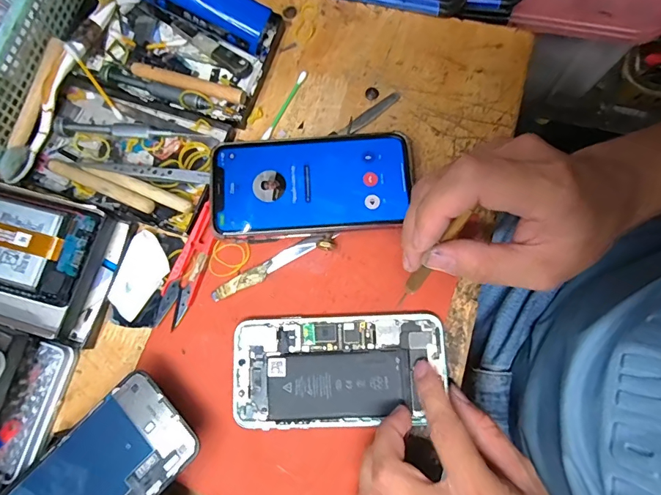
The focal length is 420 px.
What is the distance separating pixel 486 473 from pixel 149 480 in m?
0.208

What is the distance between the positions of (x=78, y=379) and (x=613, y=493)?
0.395m

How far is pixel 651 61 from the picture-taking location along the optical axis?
0.477 metres

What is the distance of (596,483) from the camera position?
0.301 meters

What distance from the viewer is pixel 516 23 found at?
381mm

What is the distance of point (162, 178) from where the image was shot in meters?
0.329

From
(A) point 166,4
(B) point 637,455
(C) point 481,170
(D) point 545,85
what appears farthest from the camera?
(D) point 545,85

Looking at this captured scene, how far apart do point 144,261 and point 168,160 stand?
0.278 ft

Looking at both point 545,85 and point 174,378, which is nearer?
point 174,378

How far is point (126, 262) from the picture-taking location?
0.321 metres

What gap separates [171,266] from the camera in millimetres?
326

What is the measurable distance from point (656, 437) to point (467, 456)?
0.439ft

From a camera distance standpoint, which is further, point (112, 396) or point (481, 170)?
point (112, 396)

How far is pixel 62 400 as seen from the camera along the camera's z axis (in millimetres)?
316

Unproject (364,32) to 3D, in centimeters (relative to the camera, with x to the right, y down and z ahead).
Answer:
(2.9, -18.2, 35.5)

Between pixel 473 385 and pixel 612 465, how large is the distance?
138 mm

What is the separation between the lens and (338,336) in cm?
30.0

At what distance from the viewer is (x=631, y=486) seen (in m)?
0.277

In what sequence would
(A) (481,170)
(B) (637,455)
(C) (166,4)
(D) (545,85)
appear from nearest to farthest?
(A) (481,170) < (B) (637,455) < (C) (166,4) < (D) (545,85)

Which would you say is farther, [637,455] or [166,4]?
[166,4]

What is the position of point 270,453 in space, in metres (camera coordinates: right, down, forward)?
(-0.041, 0.143, 0.290)

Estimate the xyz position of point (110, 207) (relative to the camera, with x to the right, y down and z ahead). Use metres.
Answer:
(-0.180, -0.033, 0.343)

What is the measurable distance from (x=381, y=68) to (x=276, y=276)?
193mm
